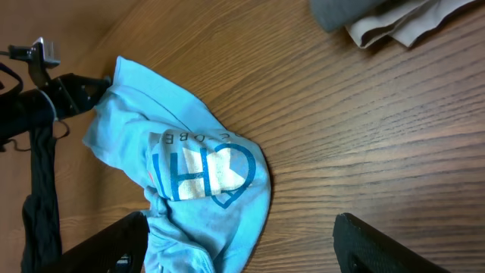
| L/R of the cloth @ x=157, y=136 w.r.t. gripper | left |
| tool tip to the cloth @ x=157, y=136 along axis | 188 mm |
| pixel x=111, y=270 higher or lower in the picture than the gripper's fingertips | lower |
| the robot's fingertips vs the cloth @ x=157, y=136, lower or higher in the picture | lower |
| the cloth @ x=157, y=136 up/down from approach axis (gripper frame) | down by 50 mm |
